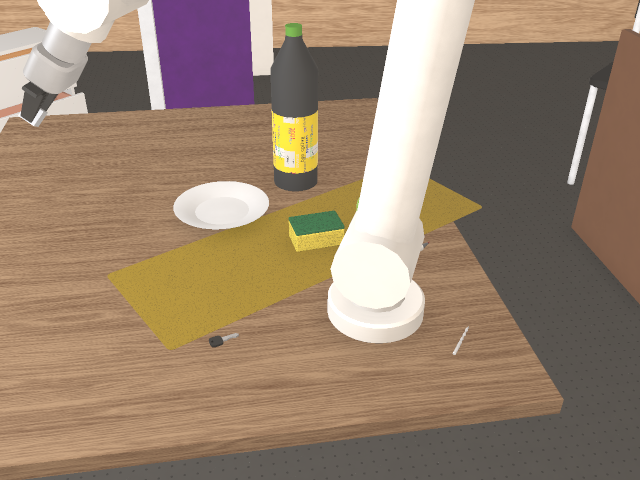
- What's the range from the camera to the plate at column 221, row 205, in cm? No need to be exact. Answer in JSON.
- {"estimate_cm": 125}
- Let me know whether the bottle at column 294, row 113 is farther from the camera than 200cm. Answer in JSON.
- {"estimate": false}
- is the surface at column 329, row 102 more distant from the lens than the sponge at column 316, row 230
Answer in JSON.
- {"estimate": true}
